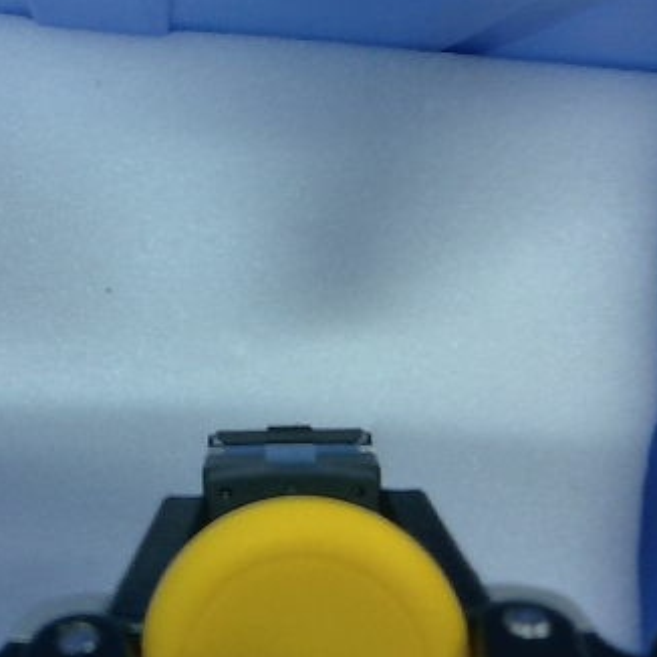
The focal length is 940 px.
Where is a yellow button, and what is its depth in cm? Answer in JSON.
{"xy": [299, 593], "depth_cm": 12.2}
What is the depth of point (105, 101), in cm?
24.4
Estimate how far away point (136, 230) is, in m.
0.246
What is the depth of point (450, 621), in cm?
11.9
